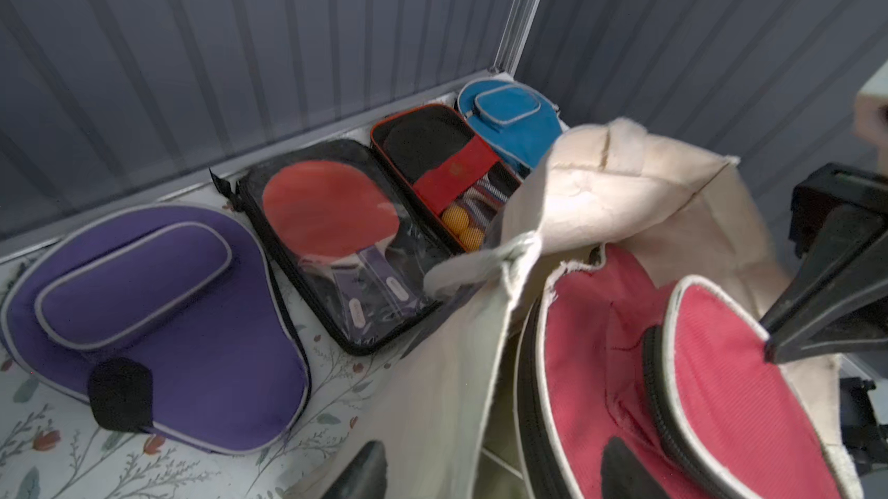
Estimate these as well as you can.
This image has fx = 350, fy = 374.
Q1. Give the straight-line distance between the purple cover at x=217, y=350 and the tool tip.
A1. roughly 373 millimeters

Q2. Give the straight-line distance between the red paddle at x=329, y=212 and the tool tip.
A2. roughly 418 millimeters

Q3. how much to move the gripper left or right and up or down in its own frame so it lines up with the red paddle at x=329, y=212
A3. left: 204 millimeters, down: 67 millimeters

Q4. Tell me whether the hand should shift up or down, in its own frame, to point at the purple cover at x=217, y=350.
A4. down

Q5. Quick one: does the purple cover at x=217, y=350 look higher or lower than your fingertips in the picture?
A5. higher

